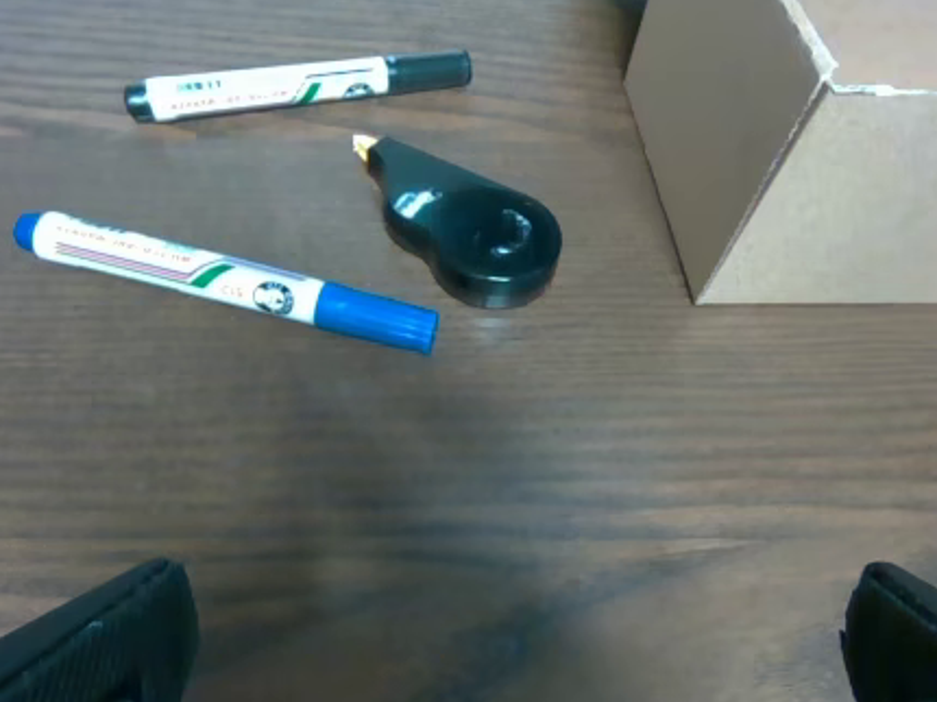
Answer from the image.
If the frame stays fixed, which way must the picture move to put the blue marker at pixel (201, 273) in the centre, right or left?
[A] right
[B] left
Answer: [A]
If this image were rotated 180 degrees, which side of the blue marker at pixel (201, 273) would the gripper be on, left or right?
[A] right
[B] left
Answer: [B]
